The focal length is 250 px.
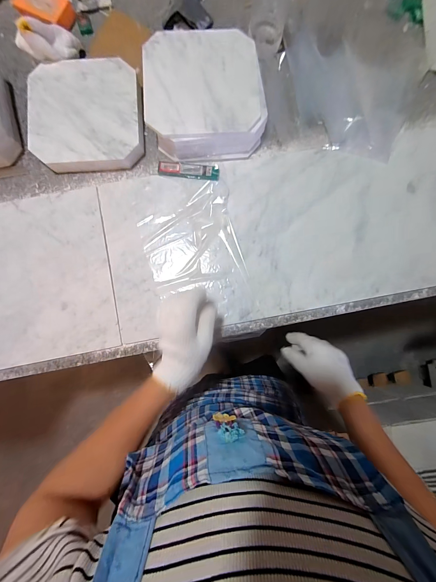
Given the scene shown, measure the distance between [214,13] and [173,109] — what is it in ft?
1.009

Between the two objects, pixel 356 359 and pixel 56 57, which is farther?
pixel 356 359

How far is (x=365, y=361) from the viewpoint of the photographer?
52.42 inches

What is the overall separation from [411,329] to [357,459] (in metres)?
1.282

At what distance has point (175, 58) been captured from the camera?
0.443m

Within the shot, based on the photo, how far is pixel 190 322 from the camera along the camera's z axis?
358mm

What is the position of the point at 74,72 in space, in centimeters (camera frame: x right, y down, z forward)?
(-26.6, -40.5, 46.7)

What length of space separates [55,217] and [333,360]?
563 mm

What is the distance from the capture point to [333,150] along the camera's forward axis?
19.38 inches

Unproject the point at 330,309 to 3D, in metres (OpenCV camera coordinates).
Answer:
(0.212, 0.035, 0.477)

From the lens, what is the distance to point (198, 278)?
0.464 meters

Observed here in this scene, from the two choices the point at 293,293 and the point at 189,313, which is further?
the point at 293,293

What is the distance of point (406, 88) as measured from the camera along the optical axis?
0.486 metres

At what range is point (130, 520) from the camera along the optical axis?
7.04 inches

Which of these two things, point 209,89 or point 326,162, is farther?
point 326,162

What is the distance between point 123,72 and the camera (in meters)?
0.472

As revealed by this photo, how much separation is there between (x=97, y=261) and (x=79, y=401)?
3.558 ft

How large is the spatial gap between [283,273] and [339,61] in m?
0.459

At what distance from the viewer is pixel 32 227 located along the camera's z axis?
1.545 feet

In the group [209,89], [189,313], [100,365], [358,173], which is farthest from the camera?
[100,365]

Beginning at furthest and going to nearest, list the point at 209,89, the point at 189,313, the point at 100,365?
the point at 100,365, the point at 209,89, the point at 189,313

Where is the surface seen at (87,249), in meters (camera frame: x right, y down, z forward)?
(-0.243, -0.077, 0.468)

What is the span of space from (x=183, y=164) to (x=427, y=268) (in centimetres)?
49.6
